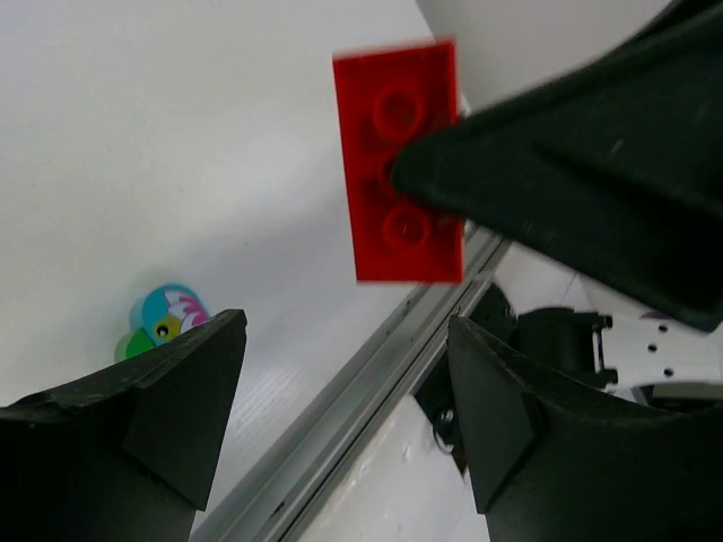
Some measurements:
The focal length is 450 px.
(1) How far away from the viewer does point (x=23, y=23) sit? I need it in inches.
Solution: 11.0 inches
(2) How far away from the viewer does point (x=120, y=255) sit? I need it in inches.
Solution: 11.5 inches
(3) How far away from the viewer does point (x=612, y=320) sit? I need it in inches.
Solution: 15.0 inches
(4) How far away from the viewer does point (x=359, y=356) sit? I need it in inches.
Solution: 16.3 inches
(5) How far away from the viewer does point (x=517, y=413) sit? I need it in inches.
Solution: 3.1 inches
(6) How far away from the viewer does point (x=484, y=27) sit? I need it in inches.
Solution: 23.1 inches
